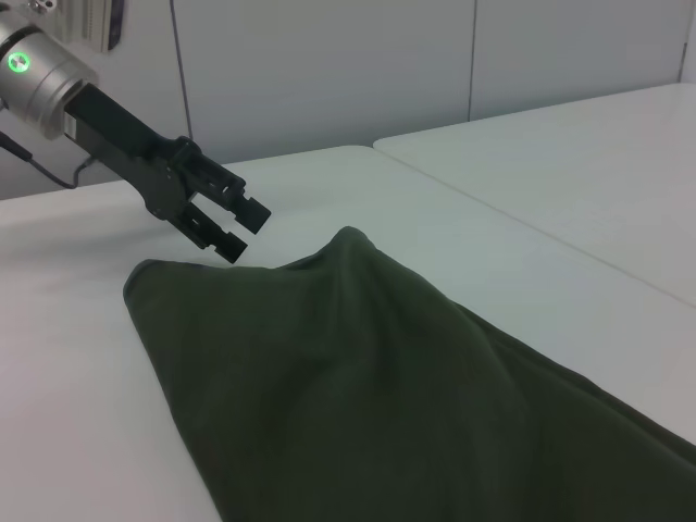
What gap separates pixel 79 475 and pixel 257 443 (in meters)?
0.09

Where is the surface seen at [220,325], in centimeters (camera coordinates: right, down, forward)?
(-9.0, 4.2, 44.2)

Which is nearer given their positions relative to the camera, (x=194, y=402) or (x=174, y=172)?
(x=194, y=402)

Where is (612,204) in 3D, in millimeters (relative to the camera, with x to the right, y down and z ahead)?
(244, -55, 627)

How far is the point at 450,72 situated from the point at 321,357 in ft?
2.01

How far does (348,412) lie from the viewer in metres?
0.36

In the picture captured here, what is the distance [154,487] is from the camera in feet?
1.06

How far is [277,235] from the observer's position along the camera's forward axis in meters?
0.59

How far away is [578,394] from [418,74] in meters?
0.61

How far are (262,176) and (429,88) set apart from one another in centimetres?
30.0

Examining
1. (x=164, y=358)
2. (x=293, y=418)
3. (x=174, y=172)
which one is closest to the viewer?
(x=293, y=418)

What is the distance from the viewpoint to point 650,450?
1.079 feet

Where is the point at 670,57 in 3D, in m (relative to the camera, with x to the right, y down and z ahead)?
(0.493, -0.321, 1.037)

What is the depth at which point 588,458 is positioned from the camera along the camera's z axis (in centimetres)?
32.6

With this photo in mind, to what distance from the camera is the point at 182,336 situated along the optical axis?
434 millimetres

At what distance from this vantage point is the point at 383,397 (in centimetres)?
36.9

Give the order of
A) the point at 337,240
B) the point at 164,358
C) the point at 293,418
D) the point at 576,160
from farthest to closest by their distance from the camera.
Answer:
the point at 576,160, the point at 337,240, the point at 164,358, the point at 293,418

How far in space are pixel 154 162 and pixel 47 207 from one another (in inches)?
9.82

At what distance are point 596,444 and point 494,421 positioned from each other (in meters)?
0.05

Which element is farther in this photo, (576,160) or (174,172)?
(576,160)

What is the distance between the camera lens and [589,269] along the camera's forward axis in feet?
1.67

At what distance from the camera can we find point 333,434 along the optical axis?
1.124 ft
